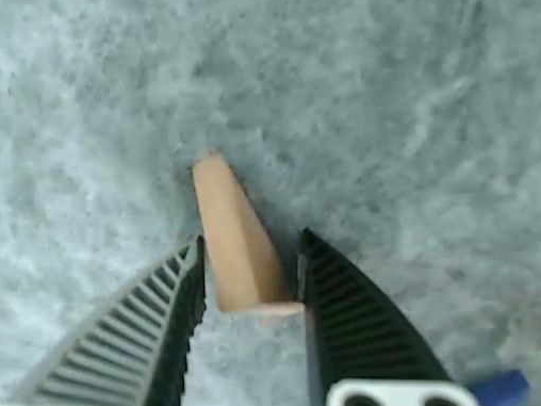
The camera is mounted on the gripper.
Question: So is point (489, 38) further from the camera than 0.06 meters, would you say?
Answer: yep

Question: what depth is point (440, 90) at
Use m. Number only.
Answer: 0.100

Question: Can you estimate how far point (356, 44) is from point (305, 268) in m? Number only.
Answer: 0.048

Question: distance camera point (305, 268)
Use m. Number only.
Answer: 0.107

